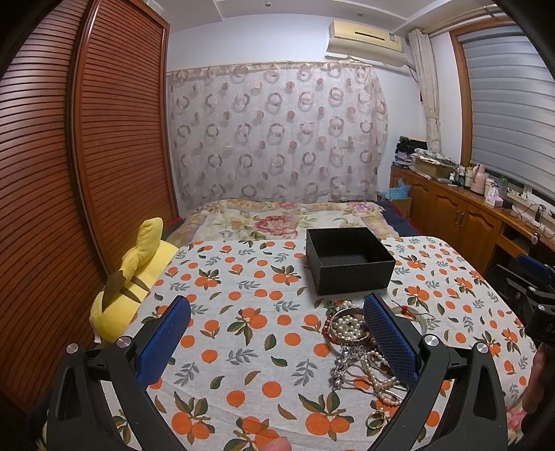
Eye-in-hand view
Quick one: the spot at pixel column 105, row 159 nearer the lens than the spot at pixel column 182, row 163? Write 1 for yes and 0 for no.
1
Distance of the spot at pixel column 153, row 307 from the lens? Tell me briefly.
Somewhere near 293 millimeters.
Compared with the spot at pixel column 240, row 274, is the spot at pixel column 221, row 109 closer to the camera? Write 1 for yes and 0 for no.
0
